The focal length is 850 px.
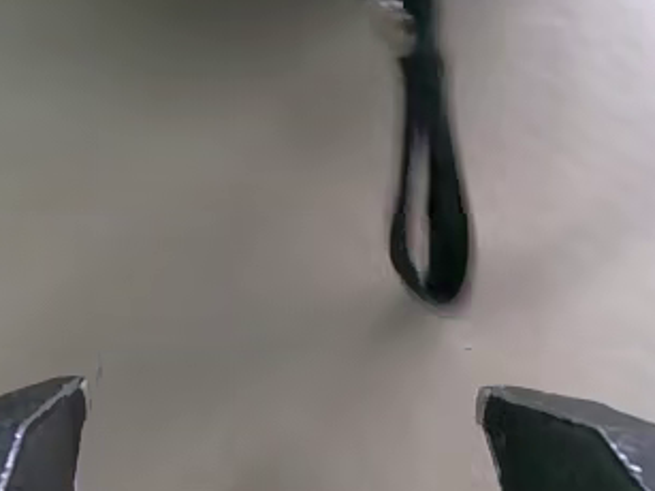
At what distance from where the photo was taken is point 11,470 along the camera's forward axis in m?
0.068

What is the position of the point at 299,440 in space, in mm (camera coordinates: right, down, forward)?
(-4, 29, 125)

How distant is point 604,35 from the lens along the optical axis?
0.549 feet

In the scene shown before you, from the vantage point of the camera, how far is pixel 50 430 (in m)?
0.078

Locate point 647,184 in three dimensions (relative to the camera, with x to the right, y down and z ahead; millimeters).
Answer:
(54, -10, 153)

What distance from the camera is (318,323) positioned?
13.7cm

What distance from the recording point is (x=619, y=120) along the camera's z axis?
158 millimetres

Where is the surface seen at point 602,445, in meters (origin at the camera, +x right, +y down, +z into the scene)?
(0.025, 0.018, 0.079)

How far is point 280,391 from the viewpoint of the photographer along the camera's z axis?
0.428 feet

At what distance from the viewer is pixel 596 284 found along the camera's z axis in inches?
5.62

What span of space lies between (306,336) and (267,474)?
0.024m

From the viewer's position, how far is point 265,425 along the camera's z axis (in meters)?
0.127

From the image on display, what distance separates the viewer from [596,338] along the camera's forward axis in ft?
0.452
